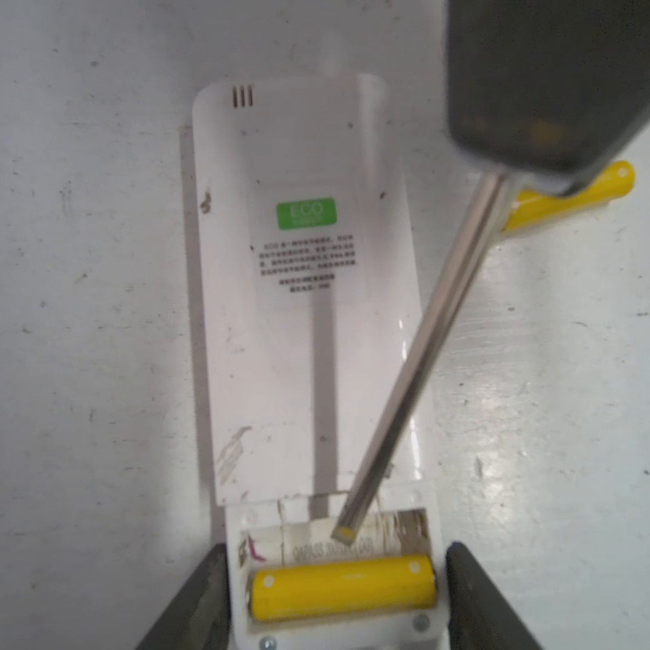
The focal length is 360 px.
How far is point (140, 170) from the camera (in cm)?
11.1
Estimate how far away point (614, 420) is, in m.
0.105
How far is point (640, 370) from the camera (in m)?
0.107
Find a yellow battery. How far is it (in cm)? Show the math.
Position in the image: (388, 583)
Edges: (251, 595), (435, 580)
Size in the image = √((435 − 251)² + (595 − 580)²) = 185 px
Actual size ≈ 4.2 cm
Distance = focal length × actual size / size in the image = 360 × 4.2 / 185 = 8.2 cm
